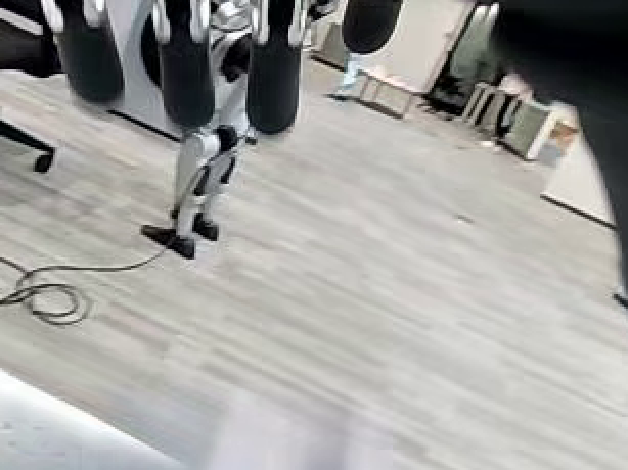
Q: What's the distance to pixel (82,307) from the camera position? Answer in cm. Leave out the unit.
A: 168.3
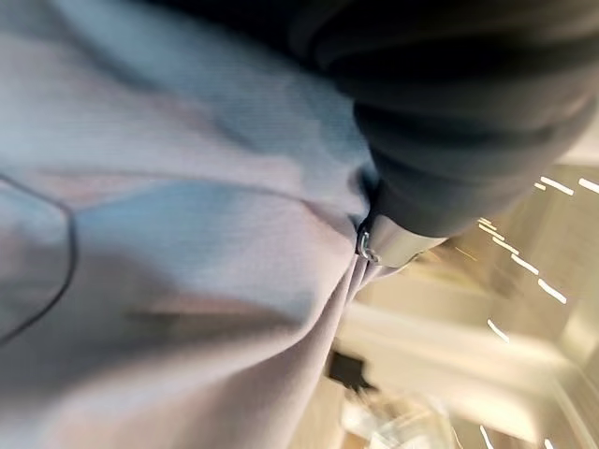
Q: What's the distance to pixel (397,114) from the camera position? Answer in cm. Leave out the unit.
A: 6.8
